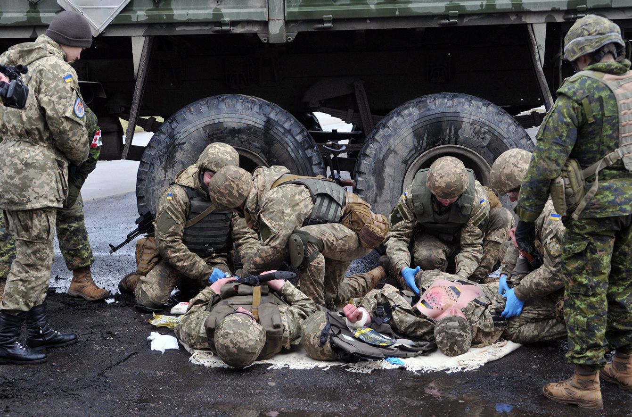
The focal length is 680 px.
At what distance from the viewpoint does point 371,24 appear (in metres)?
5.43

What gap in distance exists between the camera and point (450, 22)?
5359 mm

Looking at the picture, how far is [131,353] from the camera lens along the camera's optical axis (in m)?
4.05

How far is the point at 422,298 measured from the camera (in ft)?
13.8

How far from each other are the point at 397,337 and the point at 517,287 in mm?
766

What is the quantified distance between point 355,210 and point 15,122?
2.21m

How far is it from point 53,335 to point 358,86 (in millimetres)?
3470

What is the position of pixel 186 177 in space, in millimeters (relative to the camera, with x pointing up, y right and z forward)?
(223, -935, 4910)

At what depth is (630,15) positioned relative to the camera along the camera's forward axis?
538 centimetres

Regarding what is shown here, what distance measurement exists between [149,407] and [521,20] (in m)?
4.08

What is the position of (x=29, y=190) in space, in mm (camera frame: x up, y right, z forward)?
(99, -1603, 3814)

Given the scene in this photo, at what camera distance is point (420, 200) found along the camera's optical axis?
16.0 feet

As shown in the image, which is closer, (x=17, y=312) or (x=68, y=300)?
(x=17, y=312)

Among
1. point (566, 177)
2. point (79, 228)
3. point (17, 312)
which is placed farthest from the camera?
point (79, 228)

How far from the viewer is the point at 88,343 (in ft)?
13.8

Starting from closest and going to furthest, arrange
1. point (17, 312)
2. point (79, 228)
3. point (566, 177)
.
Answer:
point (566, 177), point (17, 312), point (79, 228)

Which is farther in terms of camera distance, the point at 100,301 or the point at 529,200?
the point at 100,301

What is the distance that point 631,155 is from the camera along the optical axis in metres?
3.14

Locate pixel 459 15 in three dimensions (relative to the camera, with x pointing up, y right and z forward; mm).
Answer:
(1531, 1136, 5398)

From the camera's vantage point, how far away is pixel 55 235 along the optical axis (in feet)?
24.9

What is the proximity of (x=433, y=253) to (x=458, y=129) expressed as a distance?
1.25 m

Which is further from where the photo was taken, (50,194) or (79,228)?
(79,228)

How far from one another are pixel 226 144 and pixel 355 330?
188cm
